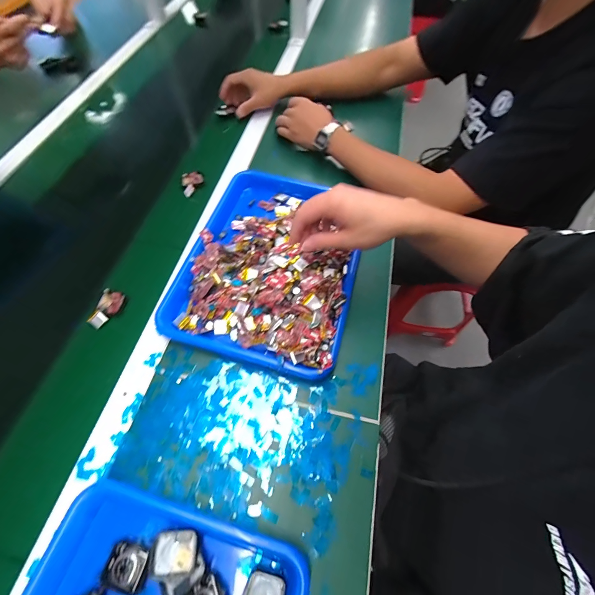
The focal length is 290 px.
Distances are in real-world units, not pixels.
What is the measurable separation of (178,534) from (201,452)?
0.076 meters

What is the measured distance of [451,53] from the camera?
2.225 feet

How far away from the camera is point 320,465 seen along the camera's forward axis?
1.131 feet

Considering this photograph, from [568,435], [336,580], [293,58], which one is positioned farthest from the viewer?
[293,58]

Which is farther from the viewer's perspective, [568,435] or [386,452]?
[386,452]

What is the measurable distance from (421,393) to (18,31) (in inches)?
41.81

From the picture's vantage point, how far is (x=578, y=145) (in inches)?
16.31

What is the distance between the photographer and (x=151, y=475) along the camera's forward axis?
33.4cm

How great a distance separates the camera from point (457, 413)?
0.343m

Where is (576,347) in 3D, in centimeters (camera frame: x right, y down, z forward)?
(23.3, 4.2, 24.6)

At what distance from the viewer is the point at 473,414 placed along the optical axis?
317 millimetres

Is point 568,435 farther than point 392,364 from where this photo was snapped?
No

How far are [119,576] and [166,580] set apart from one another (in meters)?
0.047

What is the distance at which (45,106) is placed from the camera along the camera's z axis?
84.9 cm

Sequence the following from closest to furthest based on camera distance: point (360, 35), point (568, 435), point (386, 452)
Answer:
point (568, 435) < point (386, 452) < point (360, 35)

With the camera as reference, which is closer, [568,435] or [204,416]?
[568,435]

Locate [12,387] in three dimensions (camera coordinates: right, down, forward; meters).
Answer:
(-0.781, 0.246, 0.803)

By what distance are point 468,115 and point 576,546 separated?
2.324ft

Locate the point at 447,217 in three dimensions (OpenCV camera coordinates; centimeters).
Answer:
(17.9, -9.6, 35.0)

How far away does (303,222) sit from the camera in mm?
350

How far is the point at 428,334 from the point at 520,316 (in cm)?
73.7

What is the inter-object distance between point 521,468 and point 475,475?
47 mm

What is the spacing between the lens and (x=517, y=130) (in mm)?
417
